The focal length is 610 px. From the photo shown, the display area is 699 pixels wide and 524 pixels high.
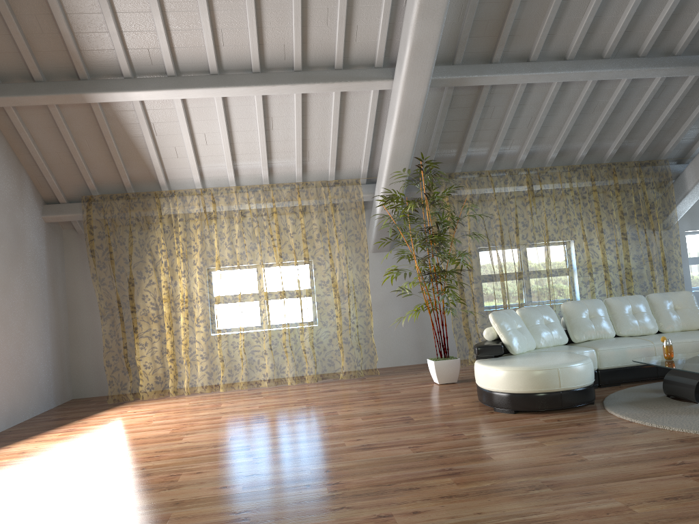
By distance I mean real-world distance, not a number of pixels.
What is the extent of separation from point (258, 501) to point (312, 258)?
11489 mm

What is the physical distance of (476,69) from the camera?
647cm

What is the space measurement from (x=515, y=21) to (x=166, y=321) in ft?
55.9

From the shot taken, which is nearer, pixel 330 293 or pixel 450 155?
pixel 450 155

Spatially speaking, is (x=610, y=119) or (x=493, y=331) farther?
(x=610, y=119)

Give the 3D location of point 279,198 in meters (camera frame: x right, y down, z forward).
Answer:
(-1.71, -1.56, 14.81)

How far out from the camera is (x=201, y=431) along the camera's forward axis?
5.16 metres

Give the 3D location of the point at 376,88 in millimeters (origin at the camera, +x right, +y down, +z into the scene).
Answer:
(284, -1830, 6377)

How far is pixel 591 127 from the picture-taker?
7.81m

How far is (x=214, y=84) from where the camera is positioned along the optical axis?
20.0ft

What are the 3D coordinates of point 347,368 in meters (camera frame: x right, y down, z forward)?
(-0.05, 2.41, 13.66)

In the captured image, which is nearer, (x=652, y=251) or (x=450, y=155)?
(x=450, y=155)

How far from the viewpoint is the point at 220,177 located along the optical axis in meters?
7.71

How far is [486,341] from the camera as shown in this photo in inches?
220

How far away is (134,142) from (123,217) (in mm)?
9940

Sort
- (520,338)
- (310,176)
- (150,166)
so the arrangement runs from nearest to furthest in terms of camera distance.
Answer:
(520,338) < (150,166) < (310,176)

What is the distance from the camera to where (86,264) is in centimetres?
825

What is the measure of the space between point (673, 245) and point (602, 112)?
7047 mm

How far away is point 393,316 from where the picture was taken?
868 cm

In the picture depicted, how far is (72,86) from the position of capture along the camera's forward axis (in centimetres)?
597

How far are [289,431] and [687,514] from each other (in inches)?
119

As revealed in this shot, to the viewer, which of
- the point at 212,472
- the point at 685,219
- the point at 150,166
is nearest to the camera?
the point at 212,472

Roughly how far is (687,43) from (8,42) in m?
6.99
